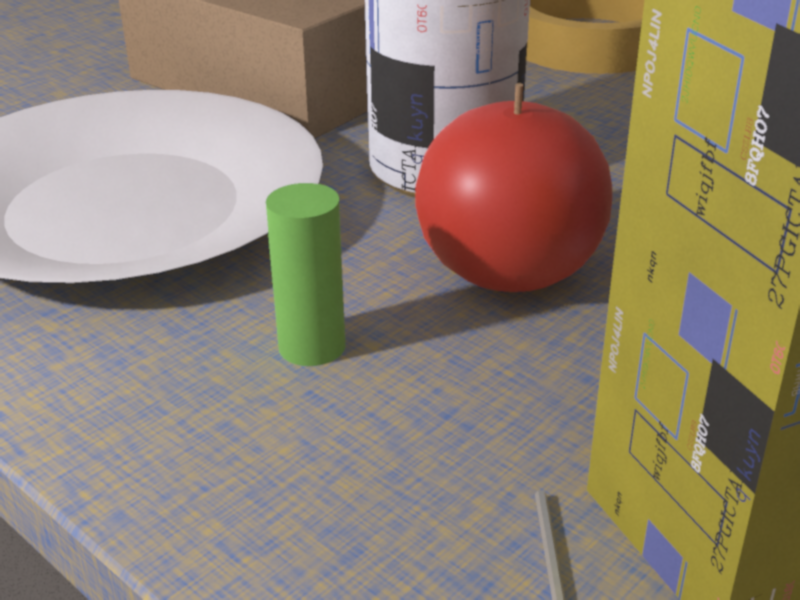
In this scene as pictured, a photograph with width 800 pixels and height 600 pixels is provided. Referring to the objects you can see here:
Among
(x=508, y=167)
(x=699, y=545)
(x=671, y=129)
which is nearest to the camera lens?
(x=671, y=129)

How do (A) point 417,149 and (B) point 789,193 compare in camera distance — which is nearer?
(B) point 789,193

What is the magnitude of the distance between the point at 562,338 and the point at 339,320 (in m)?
0.08

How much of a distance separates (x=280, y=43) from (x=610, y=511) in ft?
0.91

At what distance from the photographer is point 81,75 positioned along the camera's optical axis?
572 mm

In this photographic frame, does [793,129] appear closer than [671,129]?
Yes

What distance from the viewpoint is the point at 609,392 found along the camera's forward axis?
0.28m

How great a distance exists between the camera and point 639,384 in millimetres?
269

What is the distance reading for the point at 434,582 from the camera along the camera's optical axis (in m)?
0.28

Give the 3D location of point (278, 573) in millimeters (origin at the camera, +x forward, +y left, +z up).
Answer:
(285, 32, -72)

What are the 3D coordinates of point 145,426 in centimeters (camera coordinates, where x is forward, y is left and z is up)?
(33.5, 7.9, -3.9)

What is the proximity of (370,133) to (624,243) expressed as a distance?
0.716ft

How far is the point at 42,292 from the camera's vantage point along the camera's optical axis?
1.308ft

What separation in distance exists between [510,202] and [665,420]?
4.52 inches

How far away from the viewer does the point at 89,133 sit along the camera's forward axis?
0.49 m

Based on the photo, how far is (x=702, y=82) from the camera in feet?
0.72

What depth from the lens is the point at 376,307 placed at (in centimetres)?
38.9
